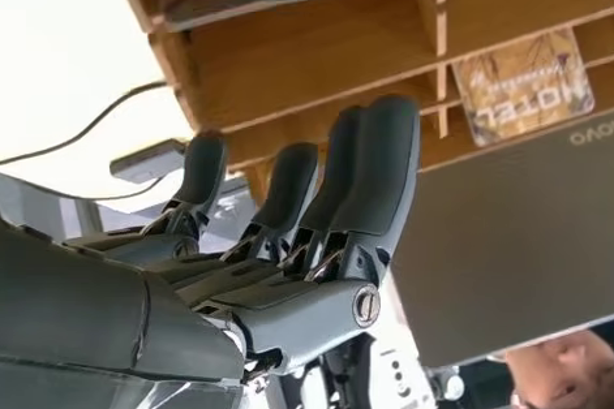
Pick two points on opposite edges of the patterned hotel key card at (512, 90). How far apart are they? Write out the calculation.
Actual span ≈ 5.4 cm
Edges: (463, 107), (585, 66)
Apparent span = √((585 − 463)² + (107 − 66)²) = 129 px
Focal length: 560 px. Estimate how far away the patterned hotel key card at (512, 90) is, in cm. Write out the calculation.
Distance = focal length × actual span ÷ apparent span = 560 × 5.4 ÷ 129 = 23.4 cm
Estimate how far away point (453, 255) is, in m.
0.364
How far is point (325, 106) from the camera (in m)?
0.245
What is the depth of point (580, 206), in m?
0.365
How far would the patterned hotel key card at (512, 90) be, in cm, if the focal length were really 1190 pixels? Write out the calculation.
Distance = focal length × actual span ÷ apparent span = 1190 × 5.4 ÷ 129 = 49.8 cm
